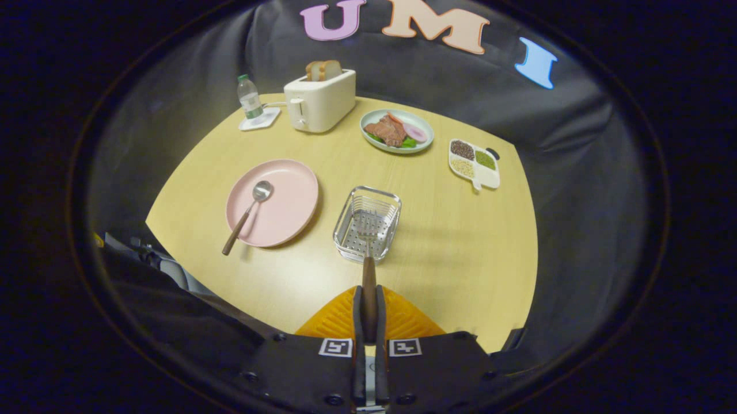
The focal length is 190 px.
Please tell me the depth of the surface at column 323, row 191 as seen from the camera. Measure in millimeters. 381
Please tell me the depth of the pink plate at column 288, row 195 as seen from the camera. Measure in millimeters. 363
Please tell me the depth of the spoon at column 249, row 213 as seen from the camera. Measure in millimeters. 323
Please tell me the depth of the white toaster at column 320, row 100 as seen from the camera. Measure in millimeters. 352
Please tell me the depth of the round wooden table at column 460, row 252 as seen from the camera. Measure in millimeters. 347
Please tell me the depth of the surface at column 424, row 278 as seen from the camera. Measure in millimeters. 317
which is nearer, the surface at column 418, row 199 or the surface at column 515, row 172 surface at column 418, row 199
